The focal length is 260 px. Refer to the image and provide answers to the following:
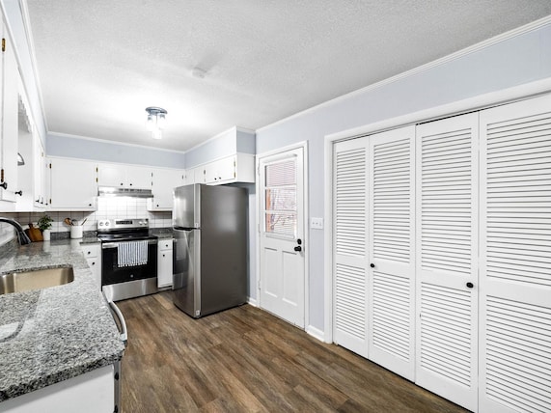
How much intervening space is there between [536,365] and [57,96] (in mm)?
4093

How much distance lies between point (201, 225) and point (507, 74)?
9.78 ft

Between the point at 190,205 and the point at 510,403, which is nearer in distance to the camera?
the point at 510,403

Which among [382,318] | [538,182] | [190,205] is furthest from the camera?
[190,205]

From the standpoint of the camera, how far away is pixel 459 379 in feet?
5.97

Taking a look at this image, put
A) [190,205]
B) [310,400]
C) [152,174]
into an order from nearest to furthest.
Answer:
[310,400]
[190,205]
[152,174]

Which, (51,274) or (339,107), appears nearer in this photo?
(51,274)

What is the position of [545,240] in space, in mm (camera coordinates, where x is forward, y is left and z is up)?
(1530, -1526, -195)

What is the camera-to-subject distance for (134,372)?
211 centimetres

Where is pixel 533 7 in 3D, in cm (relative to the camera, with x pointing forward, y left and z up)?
(143, -136, 106)

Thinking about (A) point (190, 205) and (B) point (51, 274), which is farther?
(A) point (190, 205)

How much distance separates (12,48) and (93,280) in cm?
124

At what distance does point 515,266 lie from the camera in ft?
5.33

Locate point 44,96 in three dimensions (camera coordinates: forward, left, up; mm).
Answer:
(2363, 2133, 1019)

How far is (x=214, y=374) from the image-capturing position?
211 centimetres

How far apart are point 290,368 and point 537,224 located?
77.9 inches

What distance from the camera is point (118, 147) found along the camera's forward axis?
404 cm

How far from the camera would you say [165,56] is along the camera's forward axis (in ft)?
5.87

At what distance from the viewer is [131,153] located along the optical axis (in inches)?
164

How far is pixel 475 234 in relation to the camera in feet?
5.81

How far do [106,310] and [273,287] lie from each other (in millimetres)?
2340

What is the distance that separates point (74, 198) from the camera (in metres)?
3.64

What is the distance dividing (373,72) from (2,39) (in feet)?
7.11
